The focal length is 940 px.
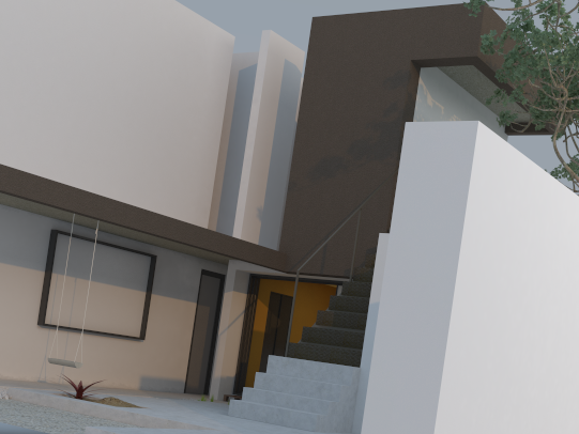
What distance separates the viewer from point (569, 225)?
278 inches

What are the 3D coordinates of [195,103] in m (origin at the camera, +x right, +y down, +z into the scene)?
(-1.44, -1.73, 15.11)

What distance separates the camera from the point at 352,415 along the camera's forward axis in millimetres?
10202

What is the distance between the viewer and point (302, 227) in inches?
542

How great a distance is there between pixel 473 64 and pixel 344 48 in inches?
77.1

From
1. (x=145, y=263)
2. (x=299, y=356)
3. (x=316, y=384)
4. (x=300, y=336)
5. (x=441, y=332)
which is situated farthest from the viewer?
(x=300, y=336)

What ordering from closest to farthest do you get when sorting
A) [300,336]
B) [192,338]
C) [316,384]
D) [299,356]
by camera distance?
1. [316,384]
2. [299,356]
3. [192,338]
4. [300,336]

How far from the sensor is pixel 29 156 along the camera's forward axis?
41.1 feet

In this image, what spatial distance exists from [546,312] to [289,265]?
7.25 metres

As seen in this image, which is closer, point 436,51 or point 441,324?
point 441,324

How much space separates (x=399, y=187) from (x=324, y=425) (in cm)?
457

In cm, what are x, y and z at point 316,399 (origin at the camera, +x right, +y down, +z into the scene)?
(28, 193, 991)

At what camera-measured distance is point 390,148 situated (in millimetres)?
13223

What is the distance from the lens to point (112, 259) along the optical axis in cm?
1369

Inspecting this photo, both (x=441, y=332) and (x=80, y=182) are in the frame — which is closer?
(x=441, y=332)

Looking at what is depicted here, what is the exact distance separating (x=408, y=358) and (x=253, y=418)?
4.83 metres

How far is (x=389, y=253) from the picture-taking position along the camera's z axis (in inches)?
228

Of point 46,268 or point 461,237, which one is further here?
point 46,268

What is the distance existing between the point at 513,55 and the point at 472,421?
21.2ft

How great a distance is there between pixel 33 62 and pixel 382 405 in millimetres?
8523

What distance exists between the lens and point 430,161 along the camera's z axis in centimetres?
576

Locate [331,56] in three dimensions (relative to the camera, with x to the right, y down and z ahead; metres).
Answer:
(0.61, -2.29, 14.11)

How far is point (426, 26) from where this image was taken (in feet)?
43.7
